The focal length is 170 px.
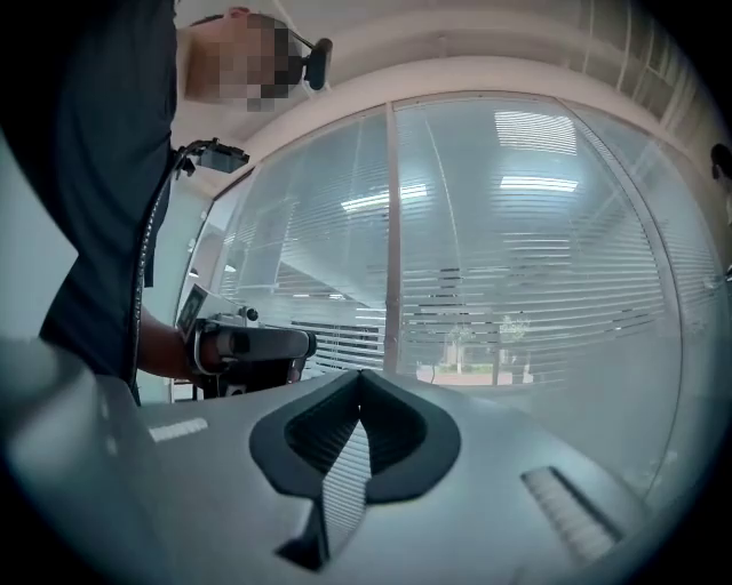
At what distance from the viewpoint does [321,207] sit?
0.663 metres

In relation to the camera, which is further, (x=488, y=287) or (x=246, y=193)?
(x=246, y=193)

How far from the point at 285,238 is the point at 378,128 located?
29.38 inches

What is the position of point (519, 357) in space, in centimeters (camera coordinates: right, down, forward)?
(33.4, 15.0, 28.3)

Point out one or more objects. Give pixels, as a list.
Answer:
- blinds (538, 297)

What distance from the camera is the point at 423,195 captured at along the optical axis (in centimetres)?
48.7

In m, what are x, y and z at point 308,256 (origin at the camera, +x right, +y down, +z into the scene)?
(-0.209, -0.115, 0.612)

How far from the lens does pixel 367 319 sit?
1.491 ft

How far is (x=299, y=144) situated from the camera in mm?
985

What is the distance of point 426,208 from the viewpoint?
0.472 m

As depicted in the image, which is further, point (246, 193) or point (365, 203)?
point (246, 193)

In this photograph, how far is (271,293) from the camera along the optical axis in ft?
2.067

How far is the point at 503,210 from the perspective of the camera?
1.247ft

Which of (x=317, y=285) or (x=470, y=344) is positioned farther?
(x=317, y=285)

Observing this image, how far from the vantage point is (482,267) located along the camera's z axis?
1.211 feet

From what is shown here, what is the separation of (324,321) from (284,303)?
195 millimetres

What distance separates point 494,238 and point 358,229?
0.404m

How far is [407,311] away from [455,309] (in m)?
0.113
